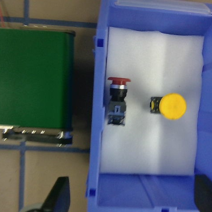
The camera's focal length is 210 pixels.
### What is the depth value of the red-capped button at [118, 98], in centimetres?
32.7

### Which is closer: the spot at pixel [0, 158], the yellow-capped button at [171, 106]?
yellow-capped button at [171, 106]

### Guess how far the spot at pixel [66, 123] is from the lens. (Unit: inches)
12.8

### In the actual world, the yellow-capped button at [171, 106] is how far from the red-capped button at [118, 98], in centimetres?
8.4

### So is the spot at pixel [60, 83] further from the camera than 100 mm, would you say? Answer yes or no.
yes

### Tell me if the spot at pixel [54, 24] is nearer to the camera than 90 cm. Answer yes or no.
yes

